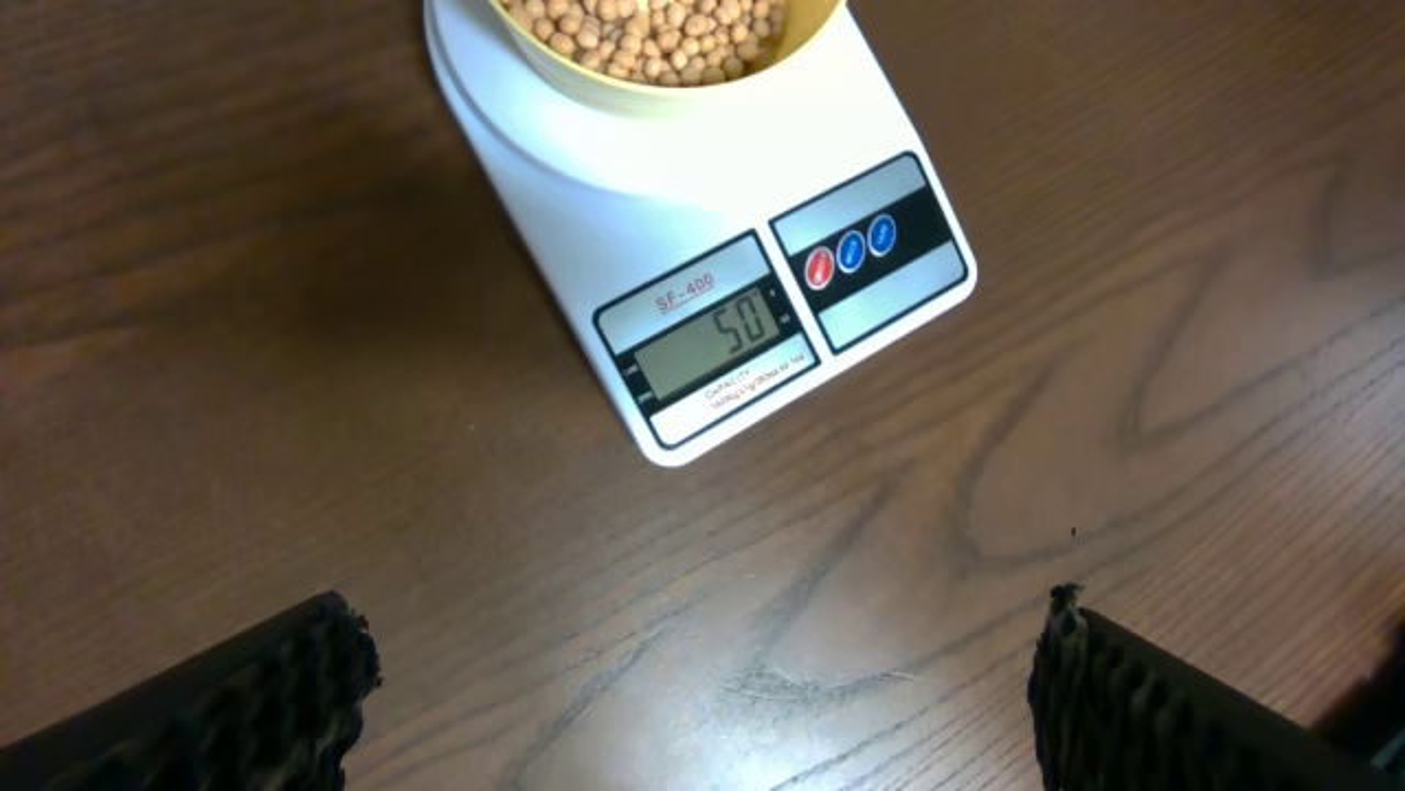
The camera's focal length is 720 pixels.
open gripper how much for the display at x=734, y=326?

0.7 in

